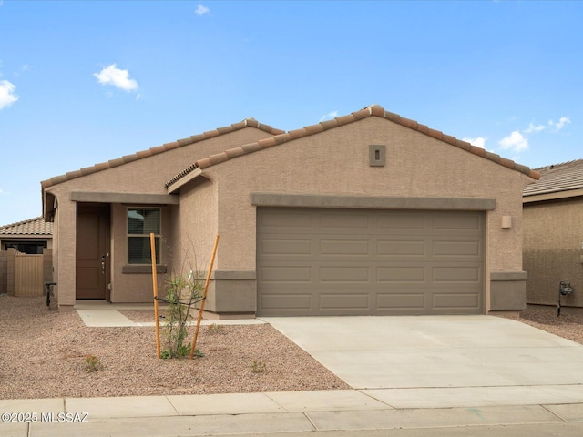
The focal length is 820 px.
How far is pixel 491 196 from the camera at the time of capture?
1741 centimetres

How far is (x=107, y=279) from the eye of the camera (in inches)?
885

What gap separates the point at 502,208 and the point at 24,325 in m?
10.8

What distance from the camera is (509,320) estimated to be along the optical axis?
55.2ft

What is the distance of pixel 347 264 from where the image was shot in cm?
1677

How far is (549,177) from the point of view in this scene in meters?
24.5

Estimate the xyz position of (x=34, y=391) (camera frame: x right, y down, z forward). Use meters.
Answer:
(-3.21, 2.16, 10.28)

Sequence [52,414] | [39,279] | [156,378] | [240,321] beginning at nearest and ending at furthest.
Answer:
[52,414], [156,378], [240,321], [39,279]

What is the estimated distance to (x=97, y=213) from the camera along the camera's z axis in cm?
2309

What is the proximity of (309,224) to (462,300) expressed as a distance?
12.2ft

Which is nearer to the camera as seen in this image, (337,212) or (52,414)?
(52,414)

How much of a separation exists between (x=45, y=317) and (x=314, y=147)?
26.2 ft

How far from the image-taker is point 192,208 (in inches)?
726

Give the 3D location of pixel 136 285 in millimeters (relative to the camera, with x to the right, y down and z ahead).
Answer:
(-3960, 1707, 20984)

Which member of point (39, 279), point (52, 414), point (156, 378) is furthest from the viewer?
point (39, 279)

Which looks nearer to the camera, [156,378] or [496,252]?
[156,378]

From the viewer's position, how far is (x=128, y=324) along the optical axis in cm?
1522

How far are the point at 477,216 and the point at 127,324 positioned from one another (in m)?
7.62

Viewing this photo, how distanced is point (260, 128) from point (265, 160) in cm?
550

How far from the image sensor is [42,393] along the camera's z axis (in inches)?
398

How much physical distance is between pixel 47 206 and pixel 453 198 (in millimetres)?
13481

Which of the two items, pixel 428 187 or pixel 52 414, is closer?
pixel 52 414

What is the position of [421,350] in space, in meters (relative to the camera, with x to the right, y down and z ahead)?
(2.13, 2.16, 13.48)
